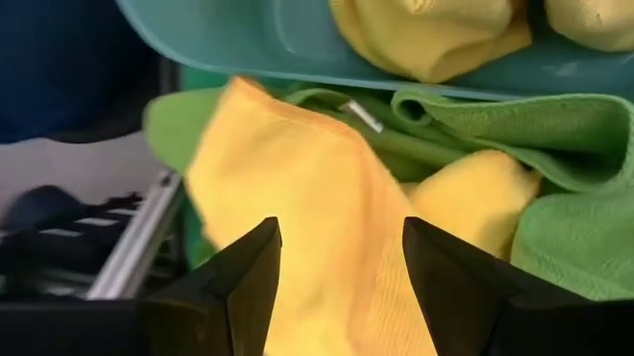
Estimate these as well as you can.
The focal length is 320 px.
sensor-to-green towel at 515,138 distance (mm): 129
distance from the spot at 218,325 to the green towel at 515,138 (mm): 130
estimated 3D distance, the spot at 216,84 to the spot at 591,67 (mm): 242
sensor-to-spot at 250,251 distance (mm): 75
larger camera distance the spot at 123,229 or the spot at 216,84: spot at 123,229
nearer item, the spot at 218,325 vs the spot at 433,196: spot at 218,325
